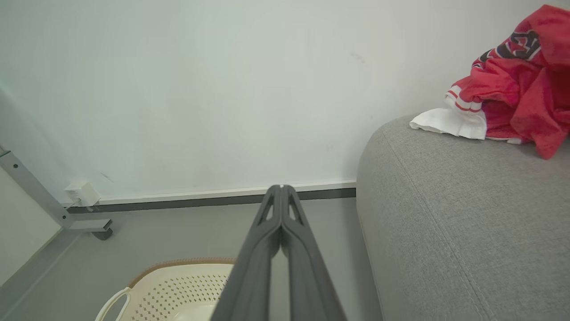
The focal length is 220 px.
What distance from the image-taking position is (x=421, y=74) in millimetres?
495

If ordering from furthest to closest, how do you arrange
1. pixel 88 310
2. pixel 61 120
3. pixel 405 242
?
pixel 61 120
pixel 88 310
pixel 405 242

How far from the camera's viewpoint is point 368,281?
1.664 ft

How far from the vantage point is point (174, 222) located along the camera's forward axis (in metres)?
0.789

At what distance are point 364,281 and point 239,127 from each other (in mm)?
520

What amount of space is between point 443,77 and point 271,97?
1.380ft

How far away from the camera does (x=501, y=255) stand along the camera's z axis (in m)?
0.180

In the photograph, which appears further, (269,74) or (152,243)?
(152,243)

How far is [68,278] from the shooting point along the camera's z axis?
0.660 meters

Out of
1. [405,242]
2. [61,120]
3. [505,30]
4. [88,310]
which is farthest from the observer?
[61,120]

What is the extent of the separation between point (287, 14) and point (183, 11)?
9.18 inches

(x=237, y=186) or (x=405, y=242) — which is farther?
(x=237, y=186)

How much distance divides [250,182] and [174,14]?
1.610 feet

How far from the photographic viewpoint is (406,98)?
532 mm

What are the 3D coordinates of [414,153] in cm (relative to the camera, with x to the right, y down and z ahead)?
(19.9, -3.6, 32.3)

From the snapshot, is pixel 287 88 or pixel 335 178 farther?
pixel 335 178

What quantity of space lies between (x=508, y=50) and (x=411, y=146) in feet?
0.545

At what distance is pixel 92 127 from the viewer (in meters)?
0.669

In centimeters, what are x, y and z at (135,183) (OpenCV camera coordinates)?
(-55.8, 2.1, 79.6)

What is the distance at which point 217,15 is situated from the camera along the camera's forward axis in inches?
18.33

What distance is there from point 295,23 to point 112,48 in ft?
1.520

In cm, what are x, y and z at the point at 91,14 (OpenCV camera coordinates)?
(-46.0, -38.9, 47.9)

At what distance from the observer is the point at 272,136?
2.072ft
